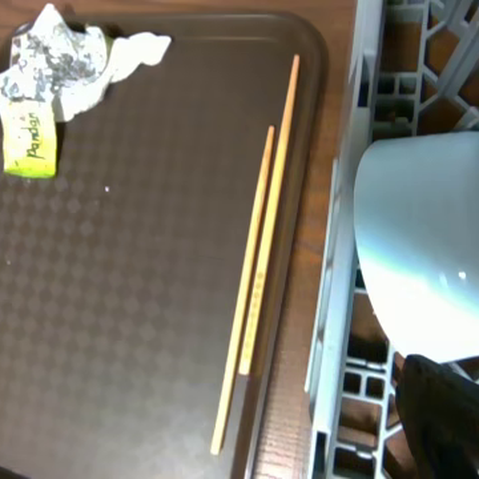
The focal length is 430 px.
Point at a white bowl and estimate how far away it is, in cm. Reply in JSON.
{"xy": [450, 250], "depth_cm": 17.2}
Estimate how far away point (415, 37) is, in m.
0.301
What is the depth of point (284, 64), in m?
0.334
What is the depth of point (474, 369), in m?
0.255
